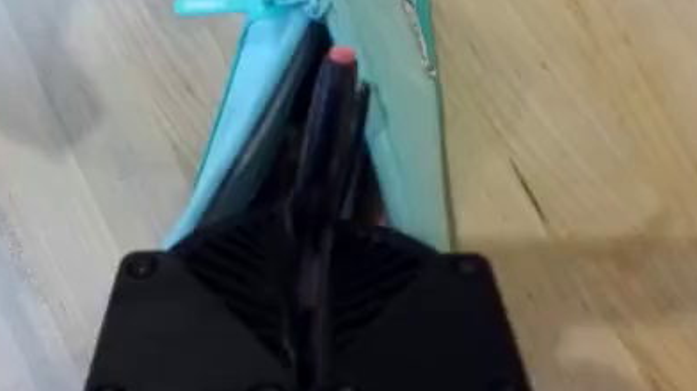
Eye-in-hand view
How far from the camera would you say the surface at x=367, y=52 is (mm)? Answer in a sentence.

Looking through the camera, the surface at x=367, y=52 is about 211 millimeters away.

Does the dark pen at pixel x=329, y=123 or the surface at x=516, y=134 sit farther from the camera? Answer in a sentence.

As for the dark pen at pixel x=329, y=123 and the surface at x=516, y=134, the farther away is the surface at x=516, y=134.

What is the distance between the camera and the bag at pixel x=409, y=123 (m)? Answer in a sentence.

The range from the camera to the bag at pixel x=409, y=123 is 0.217 meters.

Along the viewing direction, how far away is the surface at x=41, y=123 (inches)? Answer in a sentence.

The camera sees the surface at x=41, y=123 at a depth of 12.5 inches.

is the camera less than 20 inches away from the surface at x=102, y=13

Yep

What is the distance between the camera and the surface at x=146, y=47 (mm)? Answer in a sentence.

Along the camera's viewing axis, the surface at x=146, y=47 is 314 millimeters out.

